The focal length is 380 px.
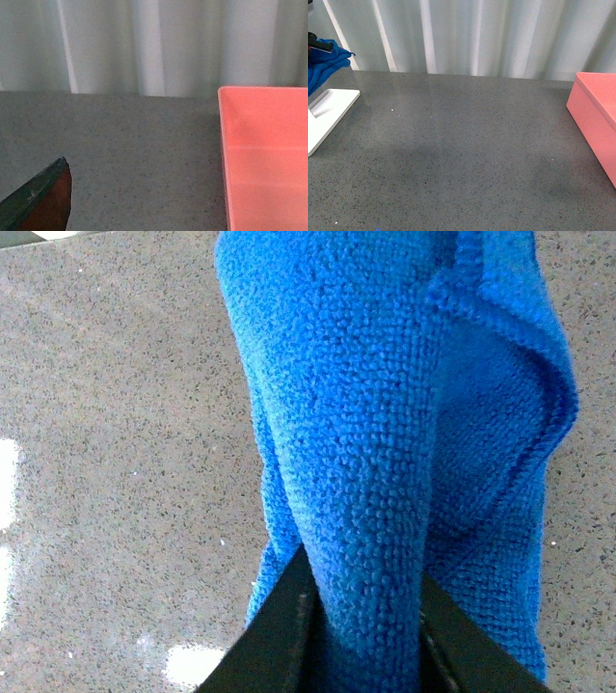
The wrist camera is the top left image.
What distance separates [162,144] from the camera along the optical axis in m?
0.588

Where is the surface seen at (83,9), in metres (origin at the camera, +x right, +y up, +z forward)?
(-0.121, 0.181, 0.646)

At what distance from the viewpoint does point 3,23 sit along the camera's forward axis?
0.687 meters

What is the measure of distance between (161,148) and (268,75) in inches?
9.51

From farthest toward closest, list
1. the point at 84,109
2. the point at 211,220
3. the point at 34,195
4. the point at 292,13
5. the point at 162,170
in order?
the point at 84,109, the point at 292,13, the point at 162,170, the point at 211,220, the point at 34,195

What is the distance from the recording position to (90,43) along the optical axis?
2.247 ft

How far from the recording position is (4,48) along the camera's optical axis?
2.347 ft

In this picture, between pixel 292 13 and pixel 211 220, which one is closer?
pixel 211 220

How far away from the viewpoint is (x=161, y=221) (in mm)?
468

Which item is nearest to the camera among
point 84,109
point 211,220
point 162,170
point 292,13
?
point 211,220

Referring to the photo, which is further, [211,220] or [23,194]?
[211,220]

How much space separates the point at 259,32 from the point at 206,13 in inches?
3.84

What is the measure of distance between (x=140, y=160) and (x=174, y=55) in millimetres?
210

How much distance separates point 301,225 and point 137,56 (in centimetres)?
40.1

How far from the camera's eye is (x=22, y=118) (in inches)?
26.39

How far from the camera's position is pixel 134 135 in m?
0.611

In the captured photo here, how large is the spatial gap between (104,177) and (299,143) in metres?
0.291

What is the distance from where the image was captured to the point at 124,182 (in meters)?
0.527

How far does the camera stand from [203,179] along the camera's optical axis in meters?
0.519

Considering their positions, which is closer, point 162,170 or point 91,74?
point 162,170

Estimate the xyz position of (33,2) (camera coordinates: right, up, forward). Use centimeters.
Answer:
(-21.1, 20.0, 67.1)

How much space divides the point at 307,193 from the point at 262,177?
0.205 ft

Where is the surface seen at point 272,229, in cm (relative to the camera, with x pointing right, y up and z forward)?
(13.9, -13.4, 44.3)
